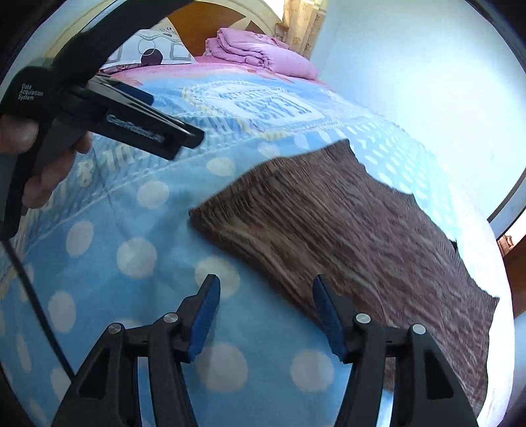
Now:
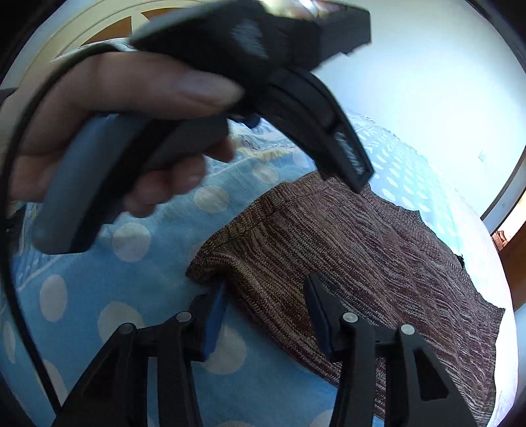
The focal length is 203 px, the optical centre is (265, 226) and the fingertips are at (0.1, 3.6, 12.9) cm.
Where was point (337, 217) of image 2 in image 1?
[328, 187]
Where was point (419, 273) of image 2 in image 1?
[405, 243]
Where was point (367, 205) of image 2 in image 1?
[359, 181]
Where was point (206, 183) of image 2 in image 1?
[218, 155]
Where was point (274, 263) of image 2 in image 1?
[267, 215]
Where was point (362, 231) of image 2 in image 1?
[351, 201]
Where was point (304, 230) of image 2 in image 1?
[295, 192]
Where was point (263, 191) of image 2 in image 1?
[263, 161]
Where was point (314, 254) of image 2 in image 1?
[302, 210]
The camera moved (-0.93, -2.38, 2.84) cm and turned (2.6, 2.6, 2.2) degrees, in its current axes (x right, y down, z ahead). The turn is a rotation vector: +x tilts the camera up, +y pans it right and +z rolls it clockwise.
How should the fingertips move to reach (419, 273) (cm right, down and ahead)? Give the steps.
In image 1: (405, 243)
Lens distortion: too large to triangulate
Depth by eye ≈ 14.6 cm
Right of the camera ≈ 14.5 cm
Down from the camera ≈ 4.5 cm
Offset = (right, down, depth) - fingertips = (14.5, 4.5, 14.6) - (0.1, 3.6, 12.9) = (14.4, 0.9, 1.7) cm
Between the fingers? no
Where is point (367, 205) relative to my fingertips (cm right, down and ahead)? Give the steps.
In image 1: (359, 181)
Lens distortion: small
Corrected for the turn = (359, 181) rotated by (-2.6, -2.6, -2.2) degrees = (346, 188)
Parallax in x = 346 - 367 = -21 px
Pixels from centre = 346 - 265 = 81 px
Depth = (focal length × move right - pixels from centre × move ahead) / parallax = (203 × (-0.93) - 81 × 2.84) / (-21) = (-188.79 - 230.04) / (-21) = -418.83 / (-21) = 19.9 cm
Right of the camera ≈ 11.0 cm
Down from the camera ≈ -2.3 cm
Offset = (right, down, depth) - fingertips = (11.0, -2.3, 19.9) - (0.1, 3.6, 12.9) = (10.9, -5.9, 7.0) cm
Between the fingers? no
